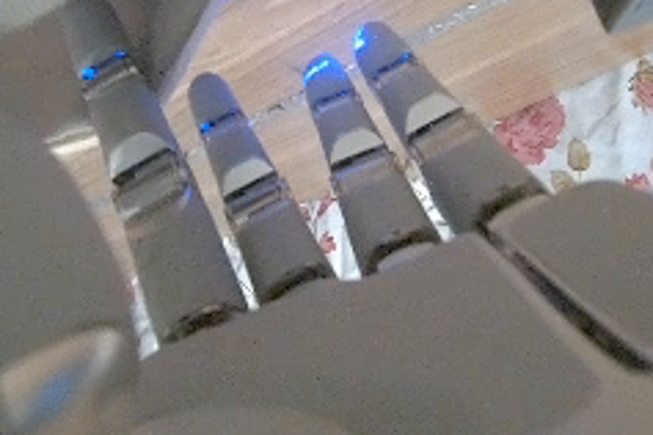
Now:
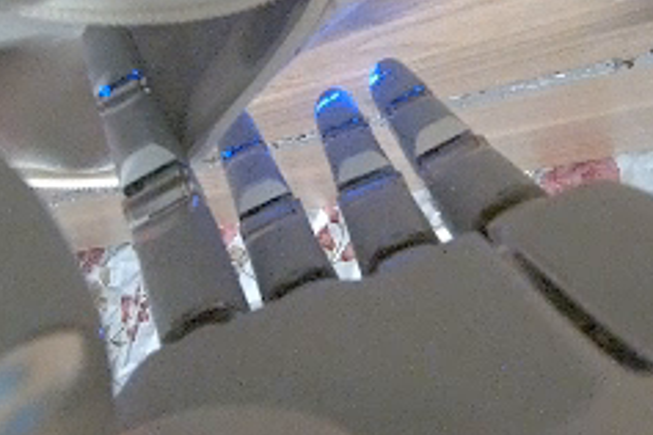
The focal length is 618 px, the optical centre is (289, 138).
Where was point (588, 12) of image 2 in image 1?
out of view
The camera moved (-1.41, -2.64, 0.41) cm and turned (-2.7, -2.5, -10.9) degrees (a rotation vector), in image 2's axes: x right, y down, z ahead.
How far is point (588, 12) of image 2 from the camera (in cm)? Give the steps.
In image 1: out of view, so can't triangulate
Depth by eye ~ 21.9 cm
